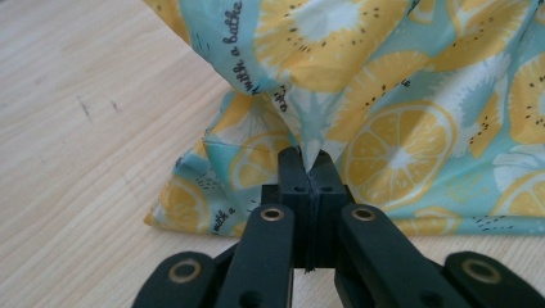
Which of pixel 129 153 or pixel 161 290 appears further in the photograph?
pixel 129 153

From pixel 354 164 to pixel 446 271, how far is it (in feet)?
0.287

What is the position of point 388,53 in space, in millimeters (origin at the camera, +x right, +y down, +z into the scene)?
(53, -45, 124)

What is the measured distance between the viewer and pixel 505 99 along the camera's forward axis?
145 mm

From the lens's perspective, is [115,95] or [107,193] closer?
[107,193]

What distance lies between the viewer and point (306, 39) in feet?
0.285

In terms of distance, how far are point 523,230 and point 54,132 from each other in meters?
0.302

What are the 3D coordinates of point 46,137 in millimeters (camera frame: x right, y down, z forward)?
(-173, -12, 212)

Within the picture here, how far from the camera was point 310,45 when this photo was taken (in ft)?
0.284

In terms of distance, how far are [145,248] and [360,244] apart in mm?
134

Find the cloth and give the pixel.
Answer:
(359, 82)

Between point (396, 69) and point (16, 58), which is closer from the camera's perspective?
point (396, 69)

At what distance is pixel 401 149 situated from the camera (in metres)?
0.142

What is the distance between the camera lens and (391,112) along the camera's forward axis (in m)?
0.142

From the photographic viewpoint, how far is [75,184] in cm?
18.6

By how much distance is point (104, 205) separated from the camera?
6.82 inches

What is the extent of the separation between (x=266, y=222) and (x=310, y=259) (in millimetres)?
24

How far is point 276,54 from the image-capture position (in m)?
0.088
